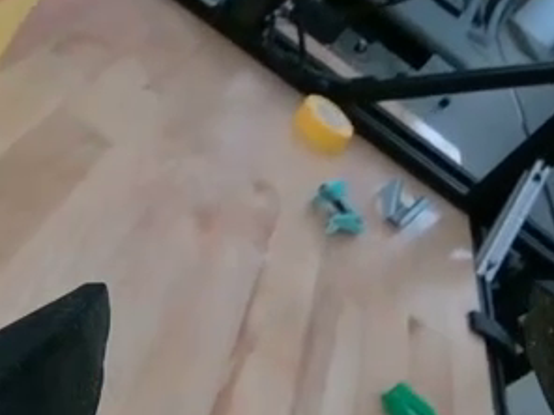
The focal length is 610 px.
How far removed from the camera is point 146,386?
32.4 centimetres

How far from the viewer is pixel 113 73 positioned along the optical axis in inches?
19.72

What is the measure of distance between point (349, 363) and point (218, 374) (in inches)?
4.53

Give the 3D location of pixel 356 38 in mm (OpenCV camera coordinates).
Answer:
(130, -278, 995)

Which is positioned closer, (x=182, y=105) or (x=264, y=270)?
(x=264, y=270)

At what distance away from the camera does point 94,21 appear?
537 mm

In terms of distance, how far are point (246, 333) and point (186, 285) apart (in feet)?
0.164

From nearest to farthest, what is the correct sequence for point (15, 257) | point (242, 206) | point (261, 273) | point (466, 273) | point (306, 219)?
point (15, 257), point (261, 273), point (242, 206), point (306, 219), point (466, 273)

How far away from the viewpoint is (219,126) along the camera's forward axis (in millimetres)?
545

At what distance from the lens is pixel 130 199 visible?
0.413 metres

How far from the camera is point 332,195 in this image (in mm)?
544

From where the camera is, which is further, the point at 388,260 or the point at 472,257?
the point at 472,257

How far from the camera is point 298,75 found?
0.691 meters

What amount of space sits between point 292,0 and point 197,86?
18.7 cm

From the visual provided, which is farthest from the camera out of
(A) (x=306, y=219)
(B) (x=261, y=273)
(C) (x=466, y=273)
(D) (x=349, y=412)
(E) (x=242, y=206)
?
(C) (x=466, y=273)

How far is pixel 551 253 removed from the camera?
768mm

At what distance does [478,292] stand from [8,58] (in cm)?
48.5

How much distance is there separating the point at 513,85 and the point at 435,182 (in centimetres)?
14.0

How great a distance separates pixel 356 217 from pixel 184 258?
19.8 cm

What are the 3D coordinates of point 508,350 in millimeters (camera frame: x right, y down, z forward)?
(214, 133, 571)

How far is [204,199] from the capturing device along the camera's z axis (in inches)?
18.15

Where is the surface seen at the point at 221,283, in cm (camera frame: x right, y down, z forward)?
(-3.8, 5.1, 41.1)

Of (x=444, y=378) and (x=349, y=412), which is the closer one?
(x=349, y=412)
